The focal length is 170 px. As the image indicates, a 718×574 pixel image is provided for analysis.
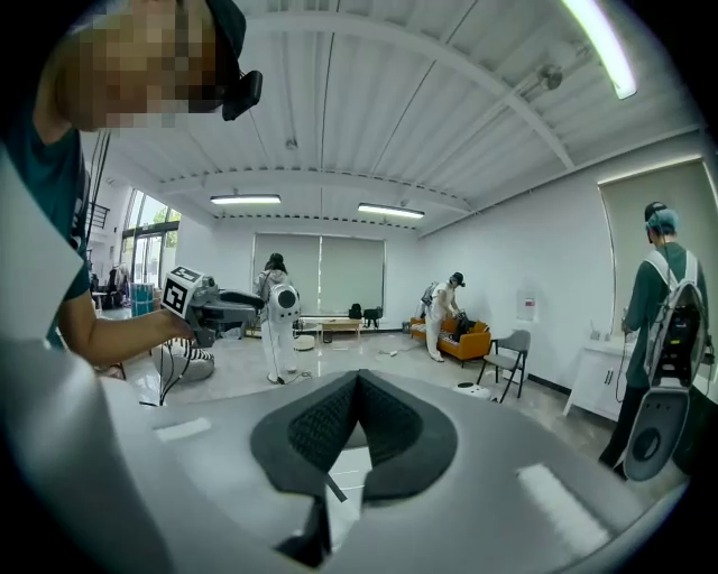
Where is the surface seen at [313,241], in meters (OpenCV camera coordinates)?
(-1.275, -1.252, 4.575)

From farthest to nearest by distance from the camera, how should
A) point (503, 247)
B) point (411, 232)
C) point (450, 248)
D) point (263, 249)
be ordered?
point (411, 232)
point (263, 249)
point (450, 248)
point (503, 247)

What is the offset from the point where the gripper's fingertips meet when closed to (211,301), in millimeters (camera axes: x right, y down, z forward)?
(-300, -22, 180)

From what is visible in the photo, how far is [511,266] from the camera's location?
2.298 m

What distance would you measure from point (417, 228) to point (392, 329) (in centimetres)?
319.3

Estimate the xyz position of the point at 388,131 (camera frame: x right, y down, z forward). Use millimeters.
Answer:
(338, -1766, 1522)

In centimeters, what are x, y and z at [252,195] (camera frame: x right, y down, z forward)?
(-175.5, -150.1, 234.1)

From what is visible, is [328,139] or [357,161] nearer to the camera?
[328,139]

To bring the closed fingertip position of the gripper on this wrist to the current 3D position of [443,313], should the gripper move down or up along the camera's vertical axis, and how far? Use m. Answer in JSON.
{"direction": "down", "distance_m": 0.441}

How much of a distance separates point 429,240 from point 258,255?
4.872 meters

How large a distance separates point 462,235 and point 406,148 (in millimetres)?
2475

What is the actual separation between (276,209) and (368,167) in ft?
8.345

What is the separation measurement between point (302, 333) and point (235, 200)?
10.642ft

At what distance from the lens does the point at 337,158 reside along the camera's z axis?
2.026 m

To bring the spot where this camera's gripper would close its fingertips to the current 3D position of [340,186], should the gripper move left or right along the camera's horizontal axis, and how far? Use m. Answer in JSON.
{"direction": "left", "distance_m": 0.282}

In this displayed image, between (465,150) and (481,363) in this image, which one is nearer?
(465,150)

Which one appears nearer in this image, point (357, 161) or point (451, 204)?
point (357, 161)

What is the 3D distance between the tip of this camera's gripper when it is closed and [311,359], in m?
3.191

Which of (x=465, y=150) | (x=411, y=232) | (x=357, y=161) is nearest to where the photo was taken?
(x=465, y=150)

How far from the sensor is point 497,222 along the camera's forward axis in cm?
251.1

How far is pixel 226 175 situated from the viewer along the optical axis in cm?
203.1

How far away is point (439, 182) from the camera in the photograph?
7.947 feet

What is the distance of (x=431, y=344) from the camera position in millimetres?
2991

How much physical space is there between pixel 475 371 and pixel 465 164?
3.218 metres

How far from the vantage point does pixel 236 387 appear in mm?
1721

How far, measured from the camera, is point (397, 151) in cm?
185.2

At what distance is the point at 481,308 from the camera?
2912 mm
